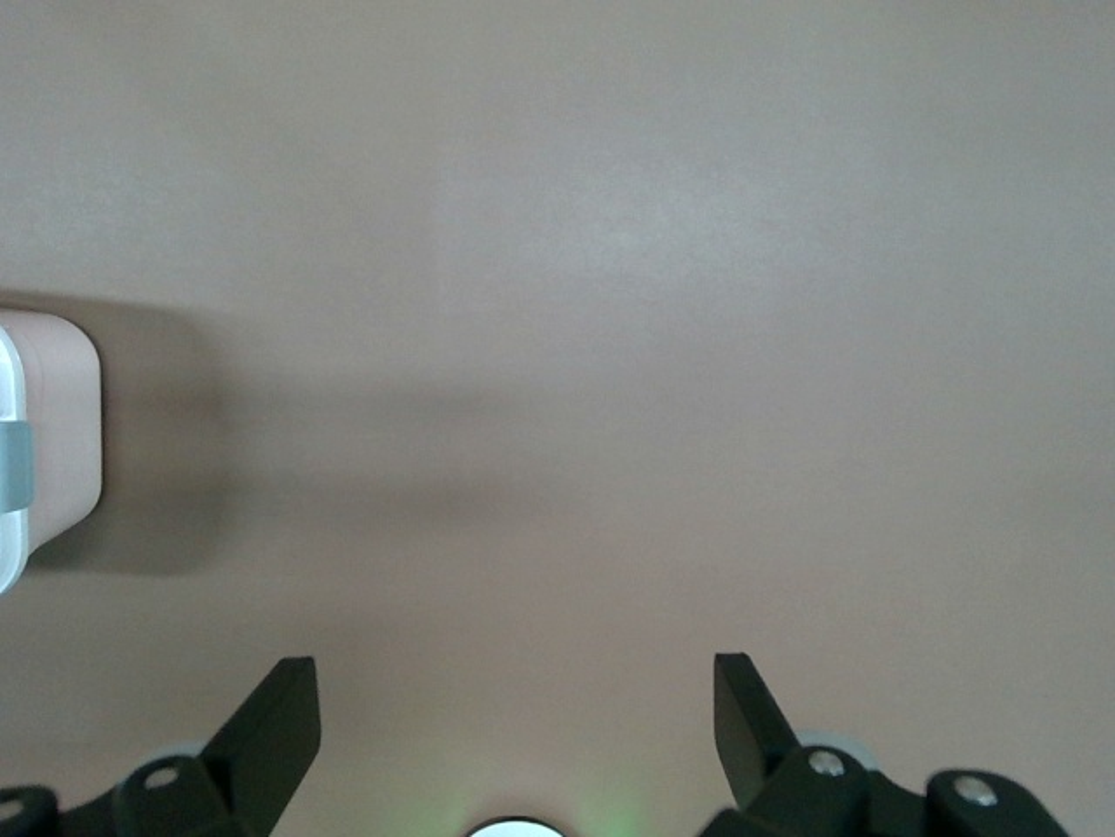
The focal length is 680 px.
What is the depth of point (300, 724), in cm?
13.8
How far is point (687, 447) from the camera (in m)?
0.63
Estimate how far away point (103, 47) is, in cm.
56.4
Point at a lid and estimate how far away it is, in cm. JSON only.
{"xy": [18, 454], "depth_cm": 47.2}
